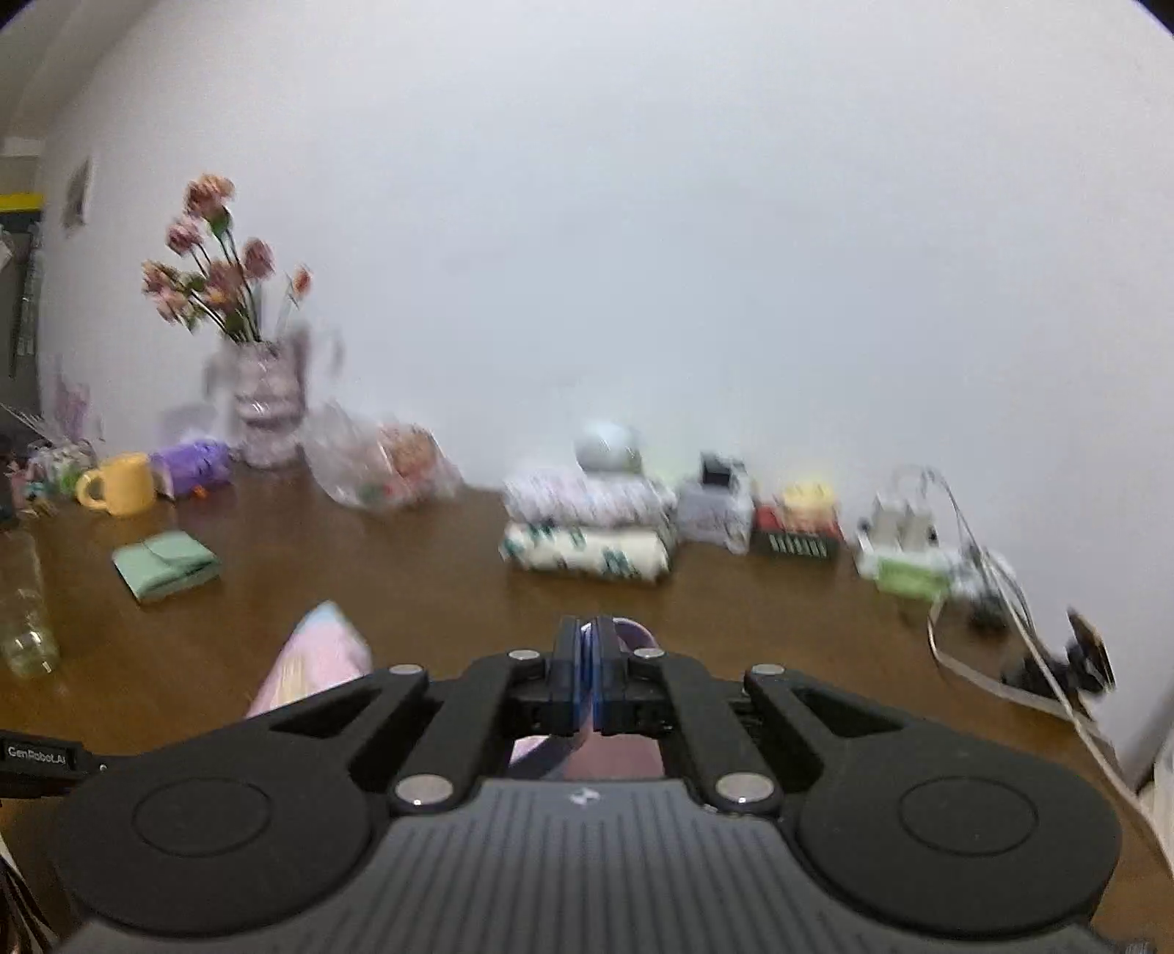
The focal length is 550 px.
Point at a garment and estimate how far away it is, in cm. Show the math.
Position in the image: (633, 551)
Endpoints: (500, 549), (670, 554)
Size in the image = sqrt((670 - 500)**2 + (554 - 549)**2) = 170 px
Physical size ~ 17.1 cm
Distance = focal length * physical size / size in the image = 550 * 17.1 / 170 = 55.3 cm
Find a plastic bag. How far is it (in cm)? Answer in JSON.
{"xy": [368, 465], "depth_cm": 69.5}
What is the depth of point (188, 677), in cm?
31.8
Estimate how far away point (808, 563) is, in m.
0.578
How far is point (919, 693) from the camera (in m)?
0.346
